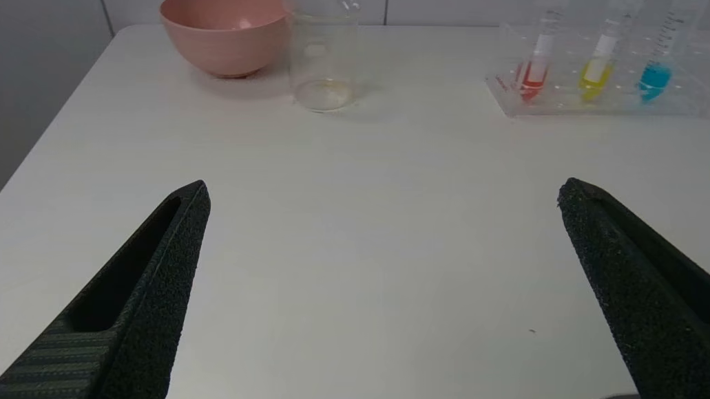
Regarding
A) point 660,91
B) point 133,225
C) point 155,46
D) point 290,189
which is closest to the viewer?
point 133,225

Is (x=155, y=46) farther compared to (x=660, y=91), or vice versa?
(x=155, y=46)

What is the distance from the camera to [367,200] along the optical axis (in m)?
0.393

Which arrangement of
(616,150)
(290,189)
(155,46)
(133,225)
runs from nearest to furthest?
(133,225)
(290,189)
(616,150)
(155,46)

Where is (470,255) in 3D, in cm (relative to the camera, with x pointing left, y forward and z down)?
(-9.1, 35.3, 4.5)

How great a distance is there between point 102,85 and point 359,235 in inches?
14.61

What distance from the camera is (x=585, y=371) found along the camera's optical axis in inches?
11.25

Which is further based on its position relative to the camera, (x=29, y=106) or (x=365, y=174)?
(x=29, y=106)

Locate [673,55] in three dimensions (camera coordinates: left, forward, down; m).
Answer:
(-0.345, 0.483, -0.156)

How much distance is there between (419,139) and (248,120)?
0.182 m

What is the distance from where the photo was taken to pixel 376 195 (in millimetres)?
400

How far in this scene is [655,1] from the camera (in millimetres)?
690

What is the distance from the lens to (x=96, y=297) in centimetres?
7.9

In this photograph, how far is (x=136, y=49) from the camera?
22.81 inches

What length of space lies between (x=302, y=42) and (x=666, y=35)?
39.0 cm

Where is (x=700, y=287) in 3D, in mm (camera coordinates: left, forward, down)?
(-63, 80, 16)

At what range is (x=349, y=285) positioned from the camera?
326 mm

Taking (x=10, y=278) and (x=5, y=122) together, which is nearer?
(x=10, y=278)

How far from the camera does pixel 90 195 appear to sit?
385 millimetres

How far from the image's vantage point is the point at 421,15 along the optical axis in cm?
67.5

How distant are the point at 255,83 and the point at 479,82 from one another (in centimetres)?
27.3

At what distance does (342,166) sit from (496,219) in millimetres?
149

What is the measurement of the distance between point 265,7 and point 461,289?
435 mm
